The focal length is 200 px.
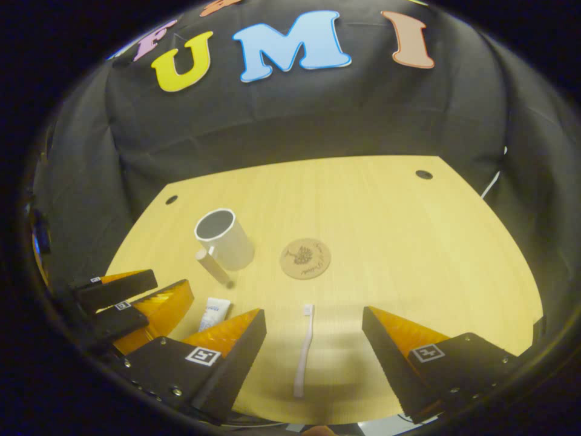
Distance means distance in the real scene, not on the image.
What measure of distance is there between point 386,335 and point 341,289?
0.205 metres

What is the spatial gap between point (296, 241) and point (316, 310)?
160 mm

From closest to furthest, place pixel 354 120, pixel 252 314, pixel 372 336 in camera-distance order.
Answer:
pixel 372 336, pixel 252 314, pixel 354 120

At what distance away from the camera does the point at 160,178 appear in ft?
2.689

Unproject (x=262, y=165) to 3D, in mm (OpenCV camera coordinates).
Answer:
(-109, -226, 708)

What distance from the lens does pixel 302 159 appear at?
2.187 ft

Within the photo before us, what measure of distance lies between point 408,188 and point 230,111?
0.641 m

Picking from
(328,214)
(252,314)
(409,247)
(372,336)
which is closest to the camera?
(372,336)

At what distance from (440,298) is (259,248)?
1.164 ft

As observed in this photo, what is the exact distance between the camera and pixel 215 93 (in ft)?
1.716

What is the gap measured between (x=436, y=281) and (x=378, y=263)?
0.115 m

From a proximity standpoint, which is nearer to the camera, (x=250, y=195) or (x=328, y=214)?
(x=328, y=214)

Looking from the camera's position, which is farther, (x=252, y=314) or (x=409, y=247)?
(x=409, y=247)

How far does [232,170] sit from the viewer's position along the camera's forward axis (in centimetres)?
72.4

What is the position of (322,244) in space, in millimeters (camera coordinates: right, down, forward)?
(60, 57, 365)

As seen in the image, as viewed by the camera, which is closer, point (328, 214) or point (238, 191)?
point (328, 214)

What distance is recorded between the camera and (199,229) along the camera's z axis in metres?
0.313

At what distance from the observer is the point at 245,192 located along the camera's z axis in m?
0.567

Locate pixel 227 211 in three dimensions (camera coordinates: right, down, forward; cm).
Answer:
(-11.3, -1.3, 33.4)

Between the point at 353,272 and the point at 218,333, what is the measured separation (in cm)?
26.0

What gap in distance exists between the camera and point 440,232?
1.049 ft

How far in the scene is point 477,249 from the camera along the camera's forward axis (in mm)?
257

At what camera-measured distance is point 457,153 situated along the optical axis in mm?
484
